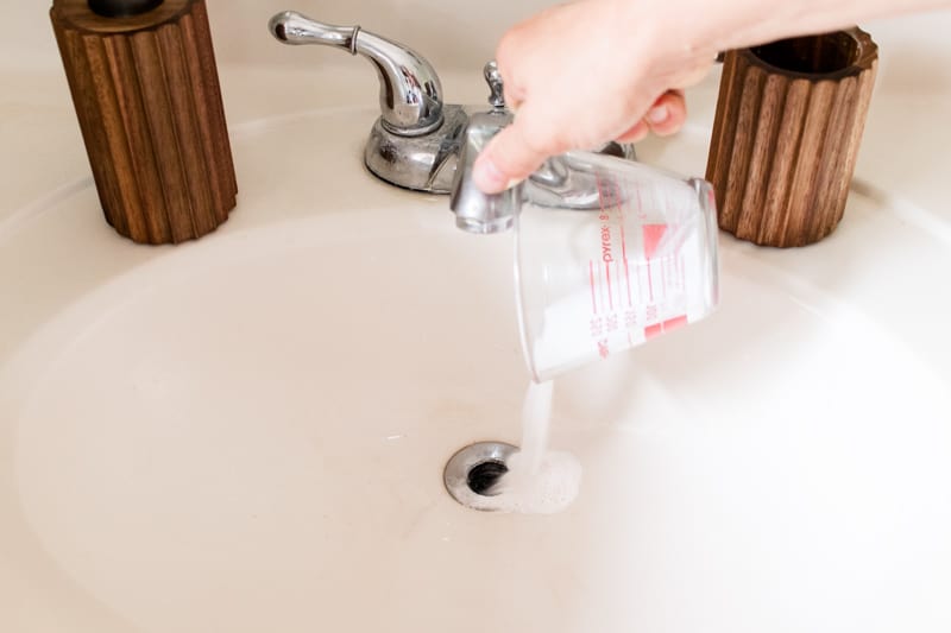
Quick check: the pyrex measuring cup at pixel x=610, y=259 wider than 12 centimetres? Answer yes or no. No.
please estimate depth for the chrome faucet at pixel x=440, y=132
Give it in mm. ~913 millimetres.
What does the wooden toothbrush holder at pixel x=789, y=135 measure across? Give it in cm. ~7.2 centimetres.
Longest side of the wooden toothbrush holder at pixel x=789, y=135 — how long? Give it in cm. ~11.0 centimetres.
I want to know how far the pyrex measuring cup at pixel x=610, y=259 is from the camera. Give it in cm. ~78.0 centimetres.
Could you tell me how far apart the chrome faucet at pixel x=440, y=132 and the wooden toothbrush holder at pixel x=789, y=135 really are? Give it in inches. ~7.4 inches.
